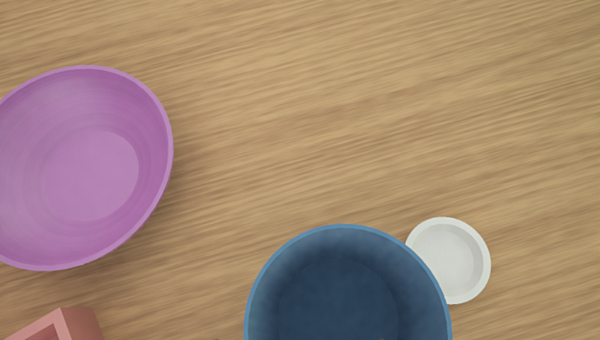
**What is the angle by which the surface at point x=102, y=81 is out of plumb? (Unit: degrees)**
approx. 35 deg

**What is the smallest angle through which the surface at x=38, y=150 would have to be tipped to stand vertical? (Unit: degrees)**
approx. 57 deg

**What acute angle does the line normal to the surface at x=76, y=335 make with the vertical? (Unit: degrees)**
approx. 90 deg

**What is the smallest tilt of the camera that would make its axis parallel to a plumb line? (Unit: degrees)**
approx. 19 deg

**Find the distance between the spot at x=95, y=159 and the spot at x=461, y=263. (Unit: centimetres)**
approx. 25.9 cm

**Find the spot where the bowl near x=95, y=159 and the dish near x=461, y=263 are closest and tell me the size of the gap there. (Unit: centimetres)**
approx. 15.2 cm

